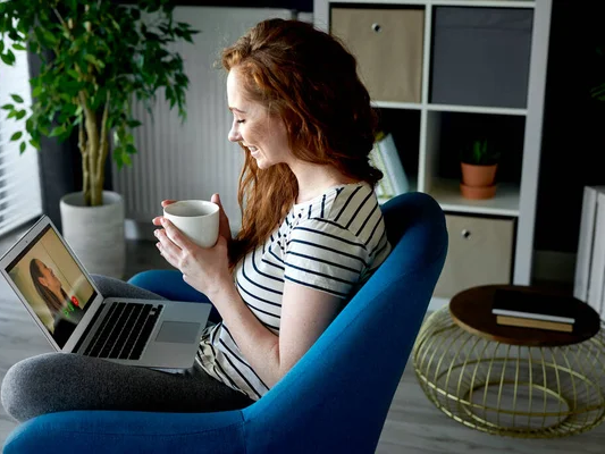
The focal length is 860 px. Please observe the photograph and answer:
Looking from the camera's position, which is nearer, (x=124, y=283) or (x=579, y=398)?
(x=124, y=283)

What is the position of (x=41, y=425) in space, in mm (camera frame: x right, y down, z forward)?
(-427, 324, 1406)

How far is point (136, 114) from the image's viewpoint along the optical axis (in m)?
3.74

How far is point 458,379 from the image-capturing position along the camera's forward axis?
2.75 metres

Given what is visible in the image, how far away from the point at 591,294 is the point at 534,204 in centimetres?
42

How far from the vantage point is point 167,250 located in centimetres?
150

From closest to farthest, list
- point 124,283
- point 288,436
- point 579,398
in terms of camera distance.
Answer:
point 288,436 < point 124,283 < point 579,398

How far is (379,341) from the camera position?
1339 mm

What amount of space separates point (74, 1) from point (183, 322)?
5.11ft

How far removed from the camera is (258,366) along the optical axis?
1.53 meters

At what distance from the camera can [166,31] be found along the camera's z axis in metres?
3.21

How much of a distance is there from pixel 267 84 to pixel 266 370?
1.63 ft

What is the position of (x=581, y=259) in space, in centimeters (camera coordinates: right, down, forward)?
(103, 12, 320)

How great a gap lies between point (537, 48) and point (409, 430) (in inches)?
52.0

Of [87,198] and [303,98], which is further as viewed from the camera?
[87,198]

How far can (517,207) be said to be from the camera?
3076 millimetres

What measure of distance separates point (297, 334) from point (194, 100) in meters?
2.39

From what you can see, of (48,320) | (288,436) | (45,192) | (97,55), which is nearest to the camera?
(288,436)

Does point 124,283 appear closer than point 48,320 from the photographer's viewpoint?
No

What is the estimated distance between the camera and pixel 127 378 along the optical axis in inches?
60.7

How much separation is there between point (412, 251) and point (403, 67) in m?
1.68

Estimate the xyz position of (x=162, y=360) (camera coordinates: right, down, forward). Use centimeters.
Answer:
(-27, 26, 166)

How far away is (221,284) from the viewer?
60.1 inches
